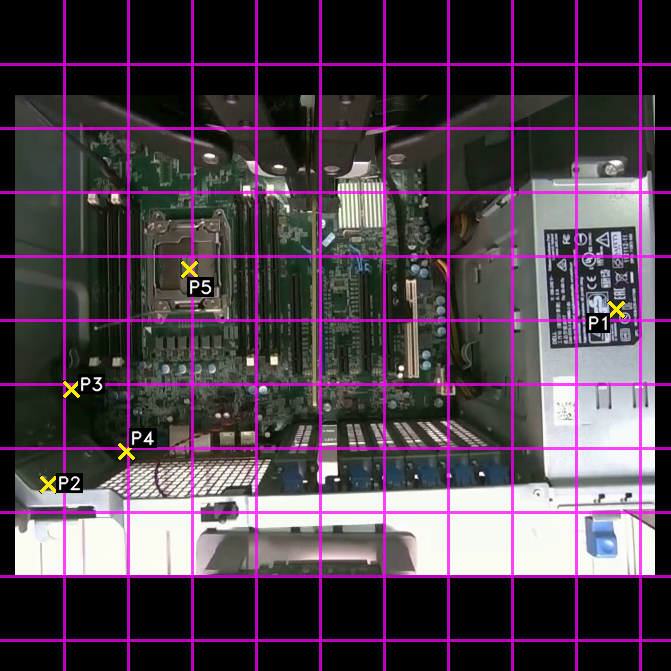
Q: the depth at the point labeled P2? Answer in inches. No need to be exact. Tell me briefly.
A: 9 in, roughly.
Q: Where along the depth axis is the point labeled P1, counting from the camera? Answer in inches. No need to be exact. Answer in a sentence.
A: Its depth is about 8 in.
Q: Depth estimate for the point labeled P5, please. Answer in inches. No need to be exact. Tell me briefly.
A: Maybe 14 in.
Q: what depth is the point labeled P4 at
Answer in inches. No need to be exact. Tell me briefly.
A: 13 in, roughly.
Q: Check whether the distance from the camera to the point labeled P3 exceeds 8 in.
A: Yes.
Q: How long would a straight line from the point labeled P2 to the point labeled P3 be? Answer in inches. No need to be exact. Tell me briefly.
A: Around 5 in.
